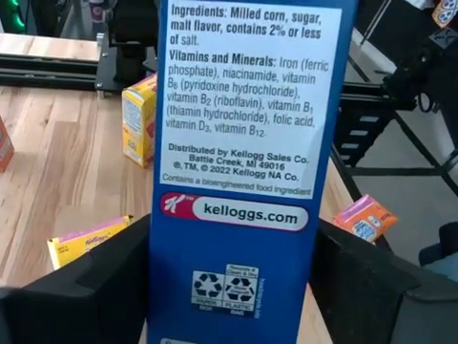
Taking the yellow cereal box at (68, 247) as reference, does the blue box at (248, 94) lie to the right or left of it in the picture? right
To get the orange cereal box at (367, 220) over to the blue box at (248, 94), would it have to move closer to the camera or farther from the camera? closer
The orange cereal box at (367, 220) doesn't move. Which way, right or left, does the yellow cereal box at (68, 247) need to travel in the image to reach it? right
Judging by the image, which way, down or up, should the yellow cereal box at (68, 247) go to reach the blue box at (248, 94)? up
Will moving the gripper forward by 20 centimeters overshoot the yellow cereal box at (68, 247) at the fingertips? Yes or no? yes
